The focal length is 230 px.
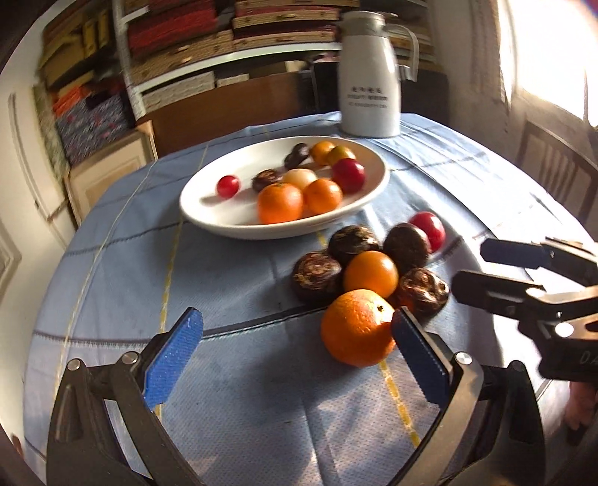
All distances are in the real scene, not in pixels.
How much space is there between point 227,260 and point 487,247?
227 mm

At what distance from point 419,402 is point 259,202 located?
0.673 ft

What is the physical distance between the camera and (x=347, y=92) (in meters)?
0.40

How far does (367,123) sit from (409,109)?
101.7 cm

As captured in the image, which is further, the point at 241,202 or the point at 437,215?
the point at 241,202

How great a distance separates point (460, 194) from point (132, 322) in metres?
0.41

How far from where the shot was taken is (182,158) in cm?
48.9

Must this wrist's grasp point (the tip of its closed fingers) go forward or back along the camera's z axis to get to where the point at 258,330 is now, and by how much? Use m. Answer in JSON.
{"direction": "forward", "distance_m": 0.027}

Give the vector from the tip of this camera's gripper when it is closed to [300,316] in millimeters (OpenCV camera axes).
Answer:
(4, 17, 32)

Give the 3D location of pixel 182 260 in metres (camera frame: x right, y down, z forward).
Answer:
(-0.119, 0.015, 0.222)

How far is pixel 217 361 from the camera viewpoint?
14.1 cm

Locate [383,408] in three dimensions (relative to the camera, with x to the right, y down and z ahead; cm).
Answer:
(5.2, 9.7, 10.4)

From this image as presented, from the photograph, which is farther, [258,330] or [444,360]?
[258,330]

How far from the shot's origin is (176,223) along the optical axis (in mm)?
276

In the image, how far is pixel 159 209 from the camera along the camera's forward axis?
0.32 m

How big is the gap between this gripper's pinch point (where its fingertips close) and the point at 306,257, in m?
0.05

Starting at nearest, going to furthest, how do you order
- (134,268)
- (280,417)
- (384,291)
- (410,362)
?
(410,362) < (280,417) < (384,291) < (134,268)

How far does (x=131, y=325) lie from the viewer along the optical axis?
0.542ft

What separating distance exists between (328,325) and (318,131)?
48.4cm

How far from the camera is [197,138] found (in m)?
1.01

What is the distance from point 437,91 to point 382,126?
1184 millimetres

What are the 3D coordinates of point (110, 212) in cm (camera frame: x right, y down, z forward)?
(-36.8, -6.7, 34.4)

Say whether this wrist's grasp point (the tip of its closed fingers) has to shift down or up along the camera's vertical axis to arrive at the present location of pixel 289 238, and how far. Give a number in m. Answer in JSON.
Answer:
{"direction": "up", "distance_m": 0.042}

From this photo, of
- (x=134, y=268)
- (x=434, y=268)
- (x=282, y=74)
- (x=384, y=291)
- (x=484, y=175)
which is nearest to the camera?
(x=384, y=291)

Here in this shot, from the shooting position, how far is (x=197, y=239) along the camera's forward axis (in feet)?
0.81

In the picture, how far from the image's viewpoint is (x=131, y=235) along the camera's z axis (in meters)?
0.27

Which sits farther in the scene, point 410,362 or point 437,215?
point 437,215
